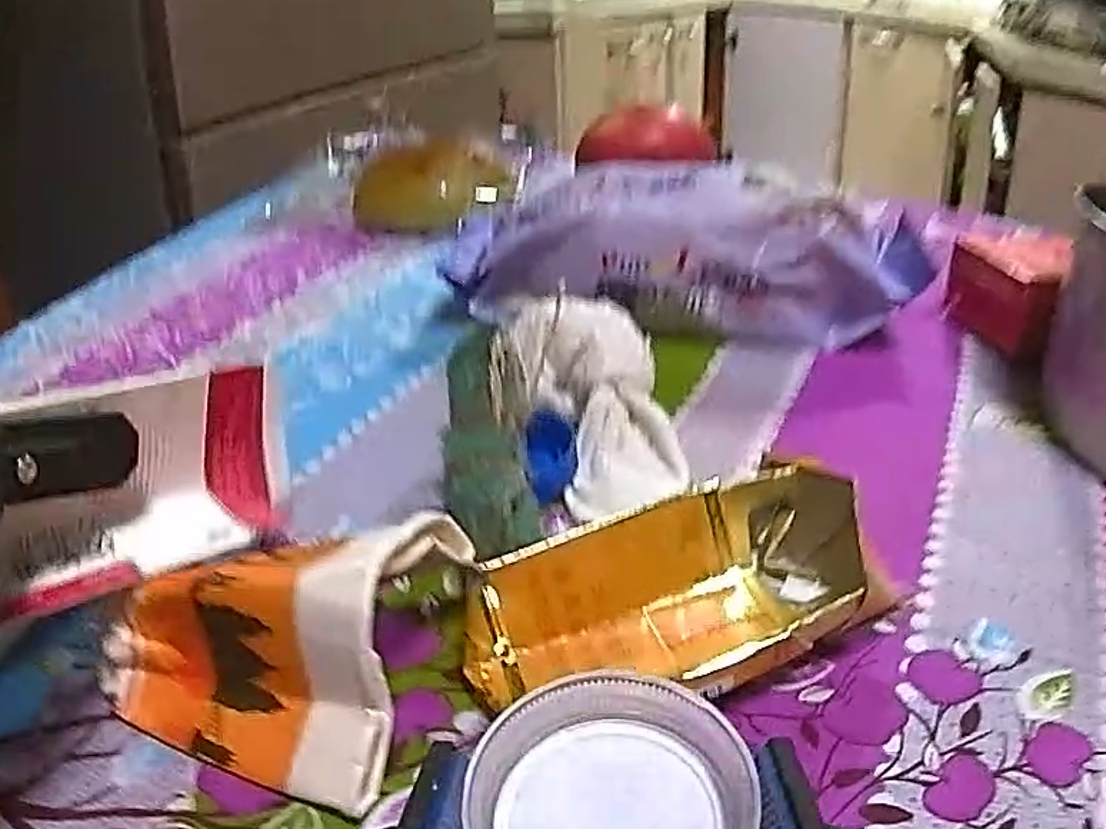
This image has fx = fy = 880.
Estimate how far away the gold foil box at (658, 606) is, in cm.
21.0
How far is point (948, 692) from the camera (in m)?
0.21
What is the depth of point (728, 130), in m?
2.71
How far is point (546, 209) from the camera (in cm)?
35.3
